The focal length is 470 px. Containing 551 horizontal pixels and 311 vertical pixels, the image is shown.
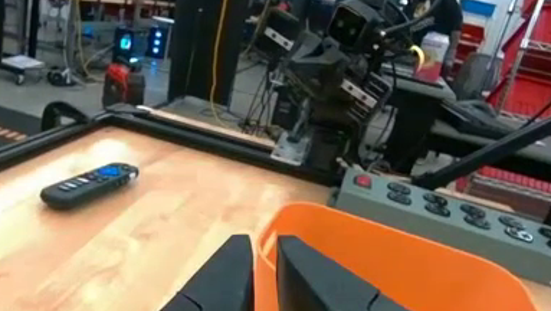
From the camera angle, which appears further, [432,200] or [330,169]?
[330,169]

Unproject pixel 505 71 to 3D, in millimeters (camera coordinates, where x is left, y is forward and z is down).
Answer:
(-1250, 2722, -458)

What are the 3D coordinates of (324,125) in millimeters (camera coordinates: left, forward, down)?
(-75, 761, -46)

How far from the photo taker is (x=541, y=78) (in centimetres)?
256.9

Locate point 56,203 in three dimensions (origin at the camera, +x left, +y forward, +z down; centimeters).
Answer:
(23.6, 47.7, 5.2)

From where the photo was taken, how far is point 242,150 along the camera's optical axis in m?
0.799

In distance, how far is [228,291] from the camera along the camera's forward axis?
0.074 metres

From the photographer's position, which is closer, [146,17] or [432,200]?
[432,200]

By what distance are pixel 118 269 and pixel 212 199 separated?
0.728ft

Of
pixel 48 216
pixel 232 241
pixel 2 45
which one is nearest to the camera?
pixel 232 241

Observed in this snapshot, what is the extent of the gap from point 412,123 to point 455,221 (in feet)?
1.986

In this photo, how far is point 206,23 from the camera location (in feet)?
15.511

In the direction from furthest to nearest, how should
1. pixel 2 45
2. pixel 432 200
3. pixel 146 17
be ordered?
pixel 146 17
pixel 2 45
pixel 432 200

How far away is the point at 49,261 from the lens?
0.398m

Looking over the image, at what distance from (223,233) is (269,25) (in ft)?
0.916

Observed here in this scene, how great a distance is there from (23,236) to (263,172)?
0.424 m

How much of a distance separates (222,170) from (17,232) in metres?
0.358

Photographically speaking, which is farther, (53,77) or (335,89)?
(53,77)

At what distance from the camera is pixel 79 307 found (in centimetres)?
35.3

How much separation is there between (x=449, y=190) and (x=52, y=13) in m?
5.364

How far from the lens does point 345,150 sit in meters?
0.771

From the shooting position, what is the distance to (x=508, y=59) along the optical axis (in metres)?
2.768

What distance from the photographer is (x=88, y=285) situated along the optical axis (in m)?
0.381
